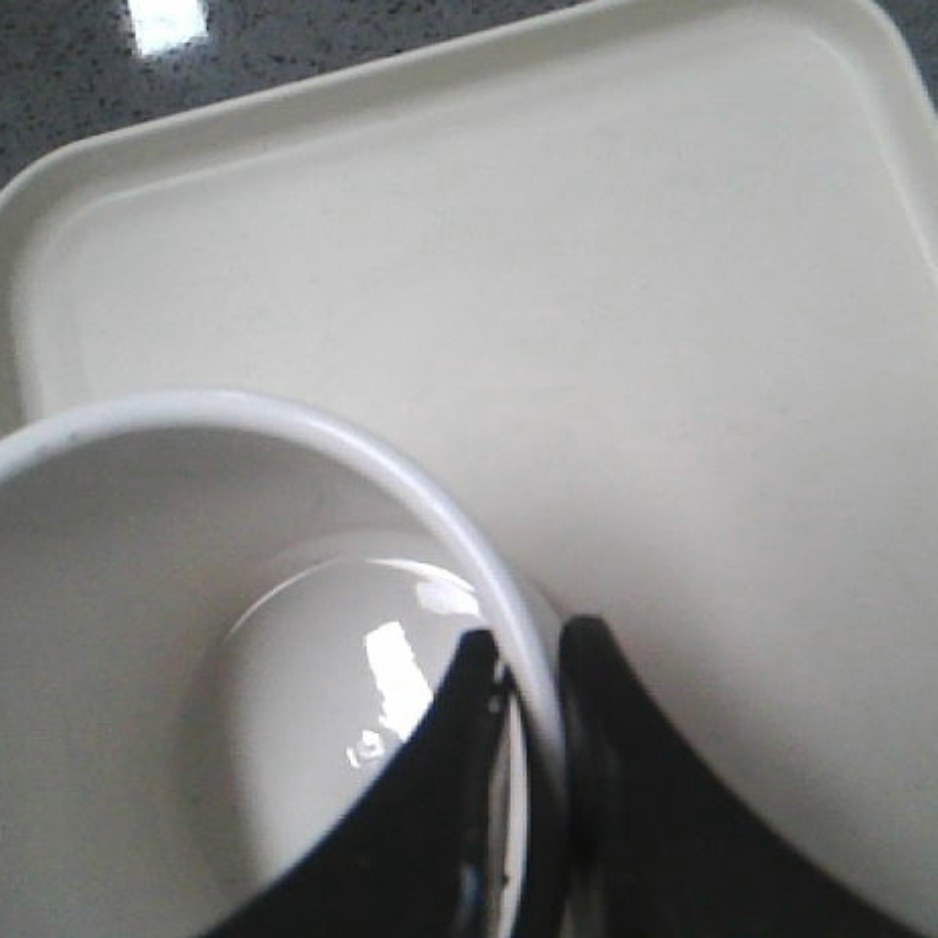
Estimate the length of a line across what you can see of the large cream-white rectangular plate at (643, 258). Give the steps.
Physical span ~ 15.5 cm
Edges: (564, 610), (876, 9)
Span in the image = sqrt((876 - 564)**2 + (610 - 9)**2) = 677 px
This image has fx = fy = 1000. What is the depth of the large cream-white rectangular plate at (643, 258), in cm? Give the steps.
Distance from the camera = focal length * physical span / span in the image = 1000 * 15.5 / 677 = 22.9 cm
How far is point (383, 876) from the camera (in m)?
0.068
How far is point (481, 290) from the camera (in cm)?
23.3
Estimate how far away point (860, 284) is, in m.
0.226
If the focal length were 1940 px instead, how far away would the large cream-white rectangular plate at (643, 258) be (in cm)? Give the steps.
Distance from the camera = focal length * physical span / span in the image = 1940 * 15.5 / 677 = 44.4 cm
